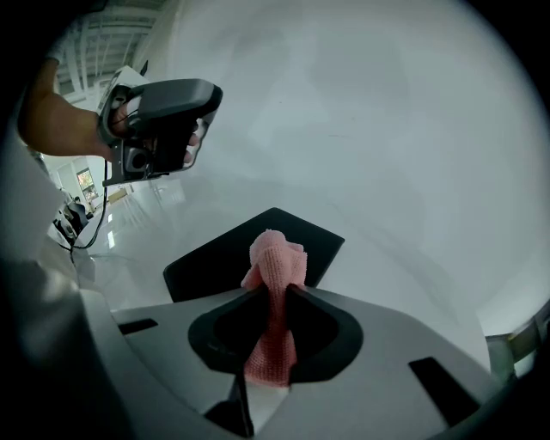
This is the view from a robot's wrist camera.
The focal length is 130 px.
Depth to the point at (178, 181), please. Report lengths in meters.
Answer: Approximately 0.484 m.
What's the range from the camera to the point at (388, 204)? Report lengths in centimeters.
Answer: Somewhere near 28.1 cm.
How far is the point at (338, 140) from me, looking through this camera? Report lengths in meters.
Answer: The point at (338, 140) sits about 0.271 m away.
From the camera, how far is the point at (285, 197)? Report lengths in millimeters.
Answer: Estimated at 399 mm.
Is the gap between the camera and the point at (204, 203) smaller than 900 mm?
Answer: Yes.
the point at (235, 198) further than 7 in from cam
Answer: Yes.
